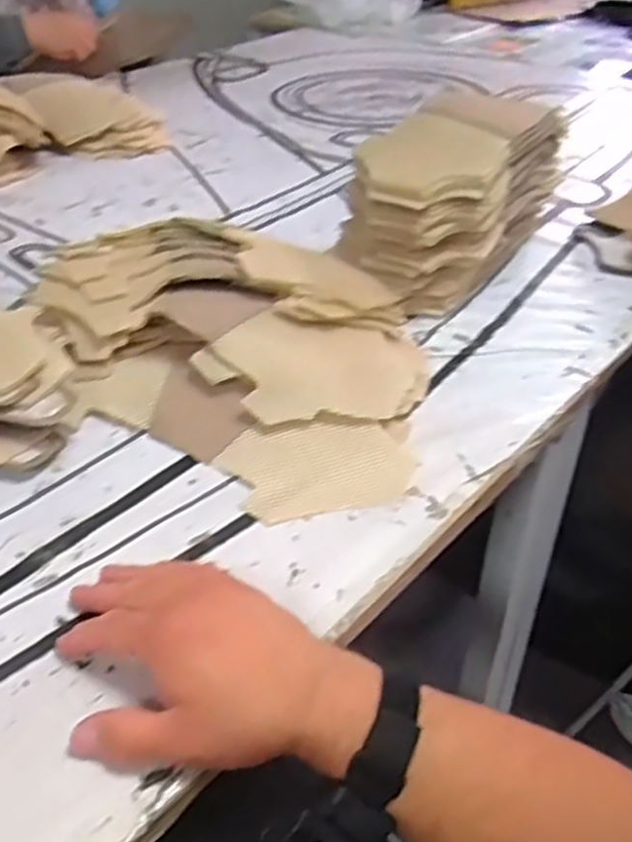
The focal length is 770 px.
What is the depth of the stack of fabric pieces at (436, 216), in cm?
80.4
